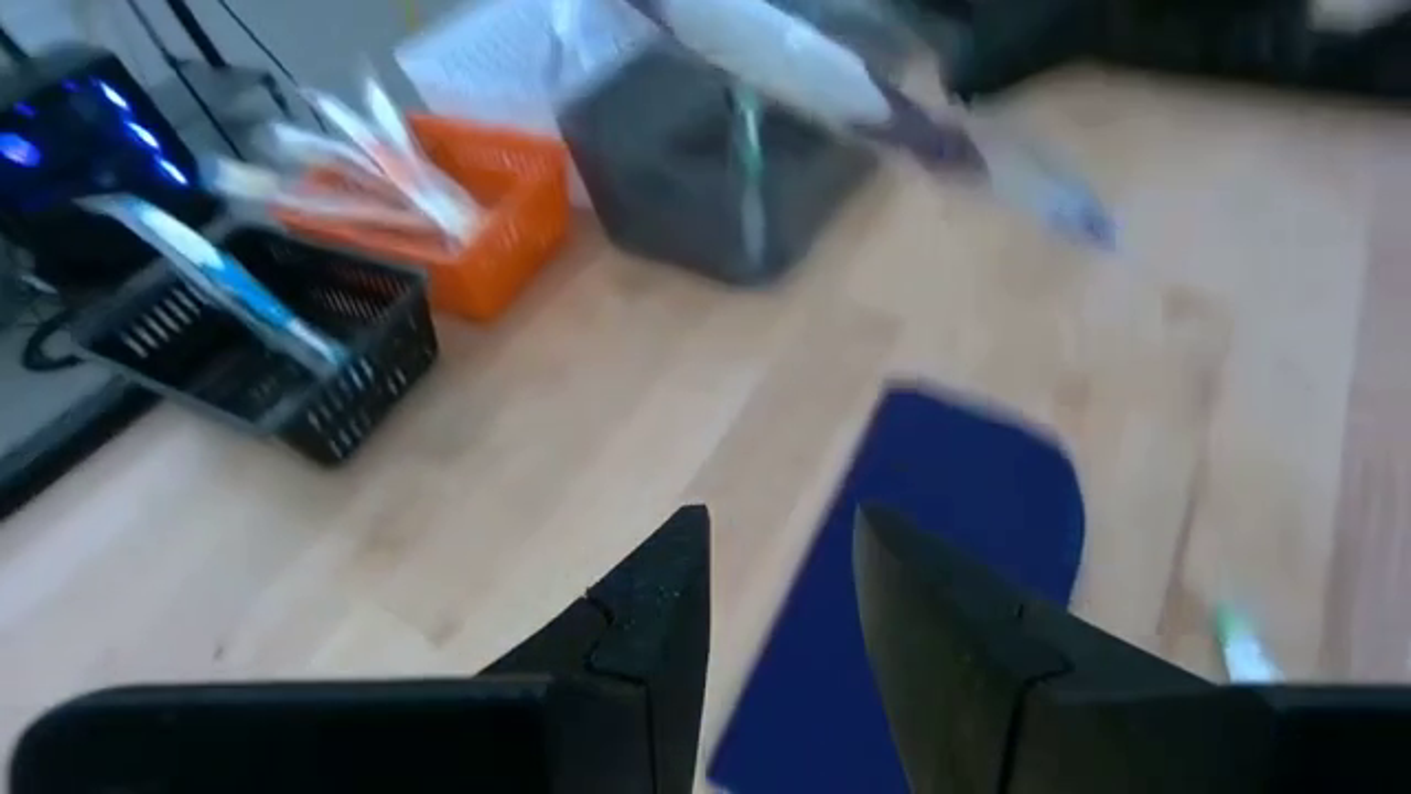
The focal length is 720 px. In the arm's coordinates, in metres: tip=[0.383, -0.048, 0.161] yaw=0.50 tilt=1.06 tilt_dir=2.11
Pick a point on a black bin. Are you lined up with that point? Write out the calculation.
Black bin: pixel (155, 331)
Going straight down, the gripper lands at: (778, 788)
Offset right in the image ≈ -0.319 m
Offset up in the image ≈ 0.220 m
Image right, in the arm's axes = (cos(yaw), sin(yaw)) = (cos(0.50), sin(0.50)) = (0.878, 0.479)
Image up, in the arm's axes = (-sin(yaw), cos(yaw)) = (-0.479, 0.878)
Move = offset right × image right + offset up × image up = -0.319 × (0.878, 0.479) + 0.220 × (-0.479, 0.878) = (-0.385, 0.040) m
Target = tip + move = (0.383, -0.048) + (-0.385, 0.040) = (-0.002, -0.008) m
Length of the move = √((-0.385)² + 0.040²) = 0.387 m
Lined up (within 0.02 m)? 0.387 ≥ 0.02, so no
